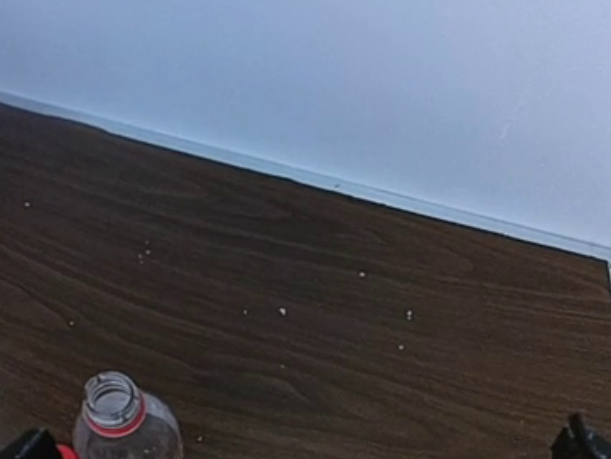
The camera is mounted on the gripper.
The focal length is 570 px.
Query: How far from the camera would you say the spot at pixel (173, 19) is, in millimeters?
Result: 535
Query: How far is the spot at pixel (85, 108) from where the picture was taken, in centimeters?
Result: 64.3
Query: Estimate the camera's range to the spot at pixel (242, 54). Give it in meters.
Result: 0.546
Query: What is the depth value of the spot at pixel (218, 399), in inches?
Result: 17.1
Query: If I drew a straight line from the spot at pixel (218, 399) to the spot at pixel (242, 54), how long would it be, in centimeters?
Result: 32.5
